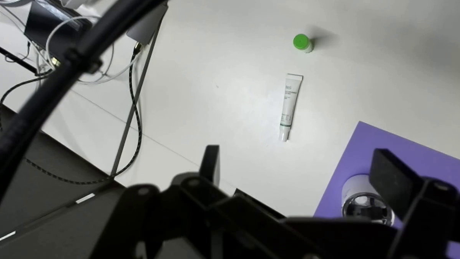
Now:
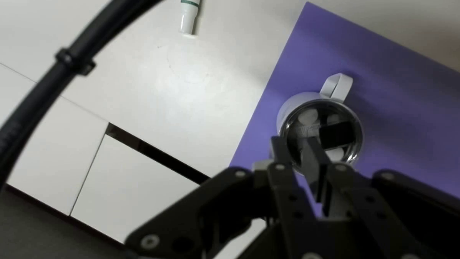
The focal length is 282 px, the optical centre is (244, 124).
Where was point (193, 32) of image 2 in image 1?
[287, 139]
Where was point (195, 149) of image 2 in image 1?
[289, 207]
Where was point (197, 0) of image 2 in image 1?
[289, 123]
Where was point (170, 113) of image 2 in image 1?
[272, 184]
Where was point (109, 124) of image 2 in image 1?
[236, 188]
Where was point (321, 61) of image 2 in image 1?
[370, 157]
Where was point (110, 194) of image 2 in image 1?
hidden
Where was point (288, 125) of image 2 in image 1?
[347, 207]
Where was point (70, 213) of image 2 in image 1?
hidden
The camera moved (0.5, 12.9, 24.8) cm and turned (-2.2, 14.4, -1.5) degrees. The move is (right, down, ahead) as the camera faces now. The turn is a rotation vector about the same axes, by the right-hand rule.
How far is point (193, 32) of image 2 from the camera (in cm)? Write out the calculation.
In image 1: (287, 139)
Lens distortion: small
With the camera's turn undone = (287, 139) rotated by (2.2, -14.4, 1.5) degrees = (215, 128)
Shift in y = 128 − 32 = 96 px
Pixels from centre = 128 − 124 = 4 px
Depth = (focal length × move down − pixels from centre × move ahead) ÷ shift = (282 × 12.9 − 4 × 24.8) ÷ 96 = (3637.8 − 99.2) ÷ 96 = 3538.6 ÷ 96 = 36.9 cm
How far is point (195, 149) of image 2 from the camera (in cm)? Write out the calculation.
In image 1: (289, 207)
Lens distortion: small
With the camera's turn undone = (289, 207) rotated by (2.2, -14.4, 1.5) degrees = (216, 195)
Shift in y = 195 − 149 = 46 px
Pixels from centre = 195 − 124 = 71 px
Depth = (focal length × move down − pixels from centre × move ahead) ÷ shift = (282 × 12.9 − 71 × 24.8) ÷ 46 = (3637.8 − 1760.8) ÷ 46 = 1877 ÷ 46 = 40.8 cm
